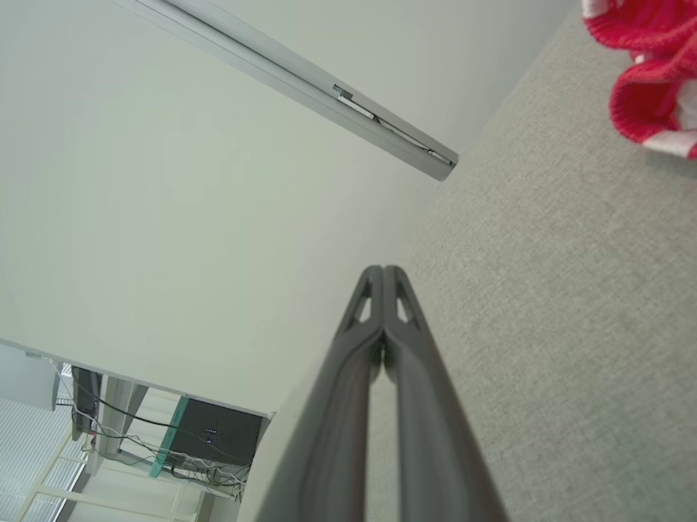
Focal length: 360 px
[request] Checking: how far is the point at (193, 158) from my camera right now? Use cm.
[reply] approx. 70 cm
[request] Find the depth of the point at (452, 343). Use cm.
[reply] approx. 24 cm
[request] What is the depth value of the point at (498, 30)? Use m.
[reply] approx. 0.54 m
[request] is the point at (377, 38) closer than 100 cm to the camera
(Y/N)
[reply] Y
